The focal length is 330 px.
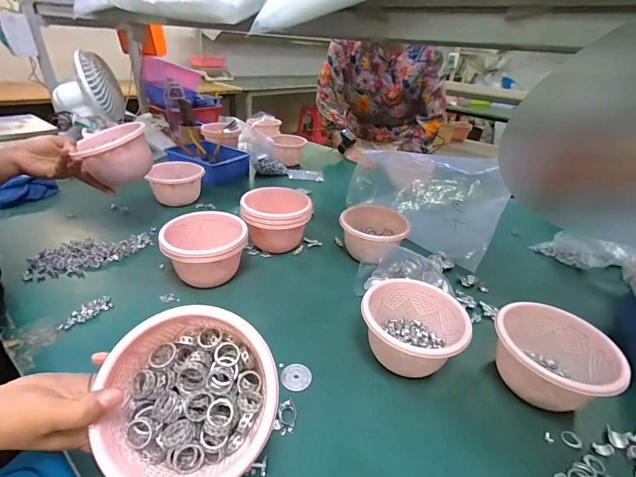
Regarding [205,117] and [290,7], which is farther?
[205,117]

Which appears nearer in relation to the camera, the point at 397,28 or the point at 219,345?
the point at 219,345

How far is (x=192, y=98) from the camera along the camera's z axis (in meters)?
1.47

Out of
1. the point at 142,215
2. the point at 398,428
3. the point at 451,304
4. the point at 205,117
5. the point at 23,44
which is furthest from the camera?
the point at 205,117

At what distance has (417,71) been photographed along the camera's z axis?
1135 millimetres

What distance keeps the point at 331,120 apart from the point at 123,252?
909 millimetres

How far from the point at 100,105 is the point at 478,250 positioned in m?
1.15

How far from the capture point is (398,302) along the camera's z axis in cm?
53.6

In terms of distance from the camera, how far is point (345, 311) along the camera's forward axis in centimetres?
56.3

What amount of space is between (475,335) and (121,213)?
2.801 ft

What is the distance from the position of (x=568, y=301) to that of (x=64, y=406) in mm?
822

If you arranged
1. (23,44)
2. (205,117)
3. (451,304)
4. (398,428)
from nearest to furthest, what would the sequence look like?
(398,428) < (451,304) < (23,44) < (205,117)

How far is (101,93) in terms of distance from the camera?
99.1cm

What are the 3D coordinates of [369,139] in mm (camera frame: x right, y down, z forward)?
(225, -436, 1435)

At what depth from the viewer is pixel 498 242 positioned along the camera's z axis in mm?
846

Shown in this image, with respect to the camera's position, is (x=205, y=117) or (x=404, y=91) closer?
(x=404, y=91)

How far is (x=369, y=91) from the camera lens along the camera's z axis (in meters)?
1.24

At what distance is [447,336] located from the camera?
494 millimetres

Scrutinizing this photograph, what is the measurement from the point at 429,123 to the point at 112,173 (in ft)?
3.51

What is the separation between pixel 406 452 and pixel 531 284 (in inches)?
20.08

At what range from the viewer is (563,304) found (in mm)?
660

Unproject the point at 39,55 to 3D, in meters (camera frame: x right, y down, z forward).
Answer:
(-0.965, -0.636, 1.128)

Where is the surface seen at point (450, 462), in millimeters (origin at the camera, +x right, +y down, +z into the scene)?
(156, 263, 383)
